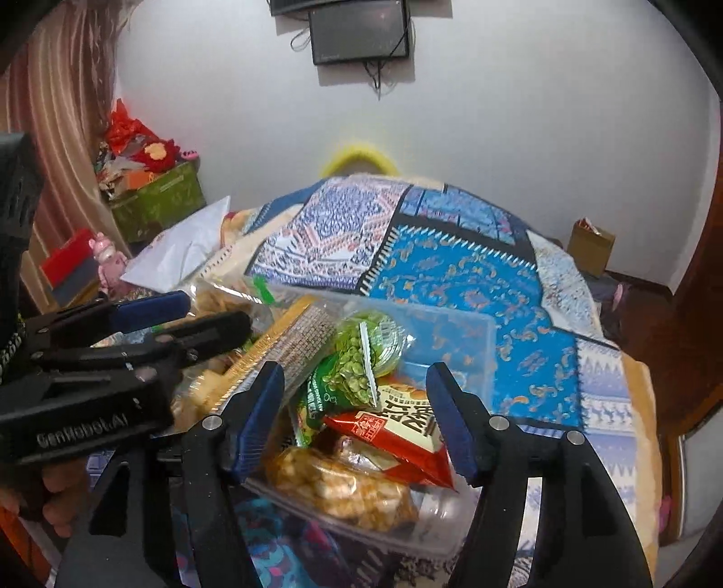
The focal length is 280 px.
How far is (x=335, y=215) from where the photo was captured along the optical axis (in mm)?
421

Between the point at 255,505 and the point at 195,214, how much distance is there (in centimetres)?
93.3

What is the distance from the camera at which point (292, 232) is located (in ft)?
1.320

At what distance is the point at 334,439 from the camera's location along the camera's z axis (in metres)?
0.153

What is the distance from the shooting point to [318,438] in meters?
0.160

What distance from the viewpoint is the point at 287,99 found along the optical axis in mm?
1029

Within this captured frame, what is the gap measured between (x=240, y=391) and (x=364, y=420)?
0.233 ft

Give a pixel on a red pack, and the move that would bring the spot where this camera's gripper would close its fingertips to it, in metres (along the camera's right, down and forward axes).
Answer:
[397,430], offset (0.023, 0.034, 0.009)

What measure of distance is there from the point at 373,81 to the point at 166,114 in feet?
4.138

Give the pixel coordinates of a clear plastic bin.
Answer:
[456, 330]

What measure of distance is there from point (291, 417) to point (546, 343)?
25.4cm

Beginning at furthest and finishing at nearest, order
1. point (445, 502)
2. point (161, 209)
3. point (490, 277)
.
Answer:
point (161, 209)
point (490, 277)
point (445, 502)

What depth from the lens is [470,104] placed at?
0.866 meters

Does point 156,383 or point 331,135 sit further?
point 331,135

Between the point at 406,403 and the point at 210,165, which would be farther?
the point at 210,165

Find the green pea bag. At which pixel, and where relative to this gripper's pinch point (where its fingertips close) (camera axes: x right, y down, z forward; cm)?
[344,376], offset (-0.7, 0.7, 2.9)

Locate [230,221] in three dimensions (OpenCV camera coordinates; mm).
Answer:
(-342, -218, 701)

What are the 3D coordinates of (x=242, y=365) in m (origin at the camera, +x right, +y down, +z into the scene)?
(-0.066, 0.039, 0.155)

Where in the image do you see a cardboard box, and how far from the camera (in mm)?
(589, 242), 808 mm

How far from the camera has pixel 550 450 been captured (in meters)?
0.060

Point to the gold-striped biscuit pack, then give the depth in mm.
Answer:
(289, 344), 171 mm

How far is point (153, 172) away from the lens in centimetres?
109.7
